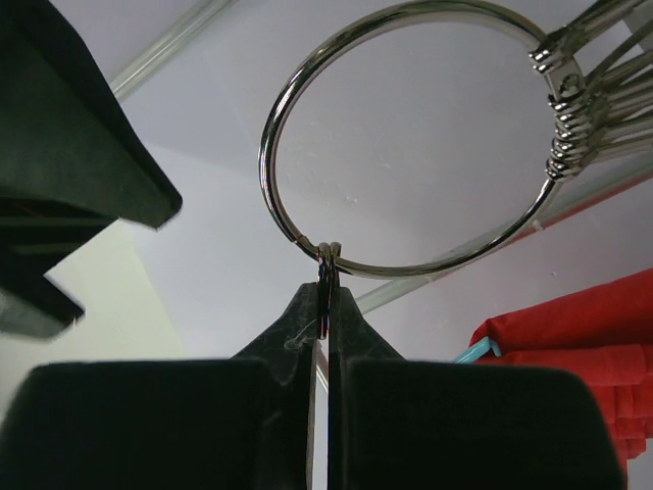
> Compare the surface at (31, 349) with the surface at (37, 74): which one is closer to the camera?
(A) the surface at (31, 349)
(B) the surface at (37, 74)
B
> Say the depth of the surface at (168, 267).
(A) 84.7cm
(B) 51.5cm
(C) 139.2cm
A
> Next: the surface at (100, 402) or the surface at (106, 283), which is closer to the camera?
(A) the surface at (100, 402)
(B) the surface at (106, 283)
A
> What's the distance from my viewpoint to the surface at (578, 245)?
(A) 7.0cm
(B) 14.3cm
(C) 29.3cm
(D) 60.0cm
D
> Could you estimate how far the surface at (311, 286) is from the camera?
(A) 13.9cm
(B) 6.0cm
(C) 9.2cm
A
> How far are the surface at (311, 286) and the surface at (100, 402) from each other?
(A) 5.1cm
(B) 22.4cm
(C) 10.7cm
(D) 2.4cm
C
